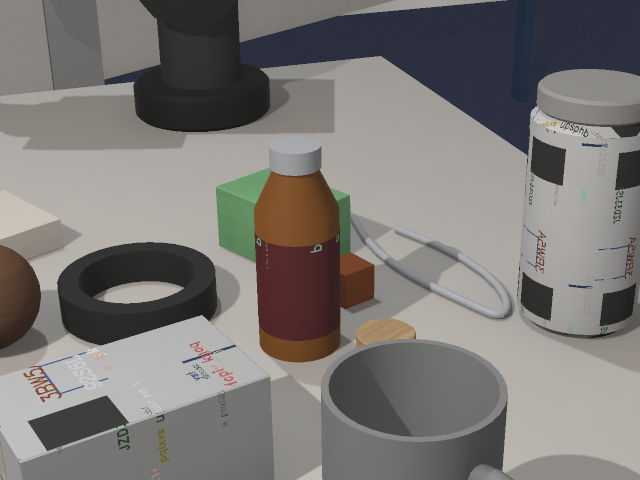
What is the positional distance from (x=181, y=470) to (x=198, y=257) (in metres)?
0.245

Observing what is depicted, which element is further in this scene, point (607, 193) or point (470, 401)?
point (607, 193)

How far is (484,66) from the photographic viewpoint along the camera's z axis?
4447 mm

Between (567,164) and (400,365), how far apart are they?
21.9 centimetres

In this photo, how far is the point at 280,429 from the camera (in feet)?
1.875

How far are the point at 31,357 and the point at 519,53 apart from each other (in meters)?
3.508

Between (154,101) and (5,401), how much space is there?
0.574 m

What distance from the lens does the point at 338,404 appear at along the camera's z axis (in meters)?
0.430

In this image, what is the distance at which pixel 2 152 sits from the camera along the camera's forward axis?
38.28 inches

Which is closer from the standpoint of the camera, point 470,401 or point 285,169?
point 470,401

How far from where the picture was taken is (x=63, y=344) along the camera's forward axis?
0.657 m

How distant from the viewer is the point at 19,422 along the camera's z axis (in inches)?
18.20

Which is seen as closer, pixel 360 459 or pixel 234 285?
pixel 360 459

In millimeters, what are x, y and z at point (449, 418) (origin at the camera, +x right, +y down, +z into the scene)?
(55, 76, 447)

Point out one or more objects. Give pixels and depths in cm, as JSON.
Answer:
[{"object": "jar", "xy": [582, 204], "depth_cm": 61.1}, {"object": "bottle", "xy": [297, 255], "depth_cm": 60.3}]

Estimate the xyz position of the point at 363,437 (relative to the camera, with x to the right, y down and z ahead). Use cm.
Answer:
(1.6, 7.2, 38.2)

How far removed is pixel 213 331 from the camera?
1.745ft

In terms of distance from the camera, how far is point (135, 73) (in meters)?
4.427
